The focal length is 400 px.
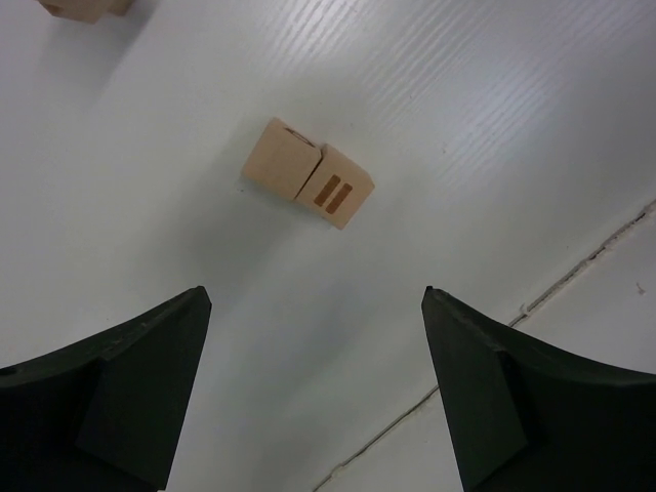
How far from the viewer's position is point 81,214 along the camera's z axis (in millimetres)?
231

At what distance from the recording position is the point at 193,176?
0.226m

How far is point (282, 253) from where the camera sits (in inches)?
9.71

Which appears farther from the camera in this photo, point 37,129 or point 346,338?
point 346,338

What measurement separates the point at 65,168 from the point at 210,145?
82 millimetres

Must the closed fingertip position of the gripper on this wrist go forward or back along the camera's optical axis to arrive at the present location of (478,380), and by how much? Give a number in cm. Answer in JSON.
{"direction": "back", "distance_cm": 5.3}

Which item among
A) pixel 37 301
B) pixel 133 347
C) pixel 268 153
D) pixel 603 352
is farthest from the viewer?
pixel 603 352

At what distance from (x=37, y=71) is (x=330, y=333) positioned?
0.722ft

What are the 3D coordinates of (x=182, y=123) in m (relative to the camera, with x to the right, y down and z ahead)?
(-0.080, -0.066, 0.214)

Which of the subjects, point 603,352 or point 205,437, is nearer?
point 603,352

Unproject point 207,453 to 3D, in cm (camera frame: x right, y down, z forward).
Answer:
(-9.7, 16.1, 31.0)

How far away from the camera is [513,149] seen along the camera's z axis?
0.228m

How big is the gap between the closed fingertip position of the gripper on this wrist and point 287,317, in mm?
121

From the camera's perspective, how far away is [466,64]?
0.209 metres

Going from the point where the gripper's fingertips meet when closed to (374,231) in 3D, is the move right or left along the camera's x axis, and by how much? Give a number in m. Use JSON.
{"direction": "right", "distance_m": 0.033}

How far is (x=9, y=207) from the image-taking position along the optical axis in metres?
0.228

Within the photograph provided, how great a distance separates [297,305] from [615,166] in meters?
0.210

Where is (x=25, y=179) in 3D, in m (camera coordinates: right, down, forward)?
(-0.171, -0.037, 0.222)

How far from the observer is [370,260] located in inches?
9.90

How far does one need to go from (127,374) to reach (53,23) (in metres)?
0.193

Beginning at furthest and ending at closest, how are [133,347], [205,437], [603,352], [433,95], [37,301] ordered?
[205,437], [603,352], [37,301], [433,95], [133,347]

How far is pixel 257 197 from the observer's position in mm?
232

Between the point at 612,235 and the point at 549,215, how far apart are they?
0.046m

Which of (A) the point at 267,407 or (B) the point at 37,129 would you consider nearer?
(B) the point at 37,129

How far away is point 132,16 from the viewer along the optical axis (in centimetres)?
19.3

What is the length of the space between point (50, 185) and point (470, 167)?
0.783 feet

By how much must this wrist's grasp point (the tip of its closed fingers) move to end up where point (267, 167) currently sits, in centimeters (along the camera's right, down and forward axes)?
(-2.5, -5.7, 4.8)
